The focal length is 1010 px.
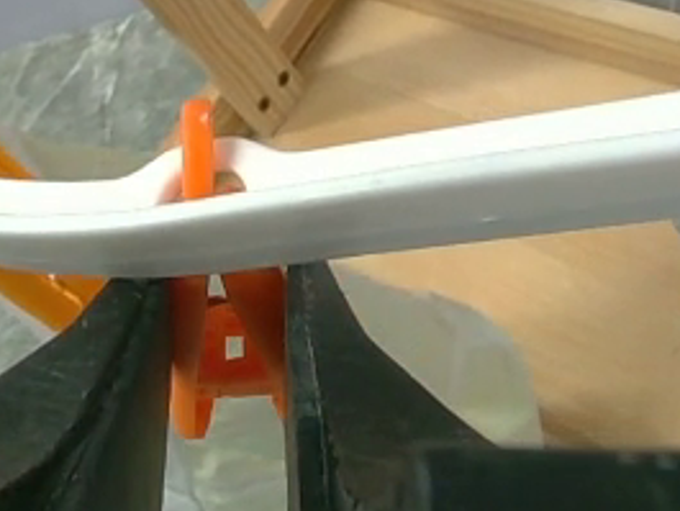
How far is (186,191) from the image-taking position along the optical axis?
112 millimetres

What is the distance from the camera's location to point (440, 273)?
1.905 ft

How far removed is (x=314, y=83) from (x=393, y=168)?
1.936ft

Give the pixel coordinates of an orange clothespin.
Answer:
[216,353]

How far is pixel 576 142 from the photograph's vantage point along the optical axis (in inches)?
3.91

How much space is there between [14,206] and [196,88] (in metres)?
0.635

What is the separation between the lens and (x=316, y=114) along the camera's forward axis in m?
0.670

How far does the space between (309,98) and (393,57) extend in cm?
6.3

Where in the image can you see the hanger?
(529, 175)

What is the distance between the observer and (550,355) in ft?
1.743

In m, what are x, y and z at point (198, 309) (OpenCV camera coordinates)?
(-0.016, 0.006, 0.116)

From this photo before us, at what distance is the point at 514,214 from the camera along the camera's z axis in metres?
0.103

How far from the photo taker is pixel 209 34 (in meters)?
0.603

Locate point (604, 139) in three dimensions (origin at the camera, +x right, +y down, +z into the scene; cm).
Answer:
(2.5, -1.1, 9.8)

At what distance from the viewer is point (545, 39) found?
606 millimetres
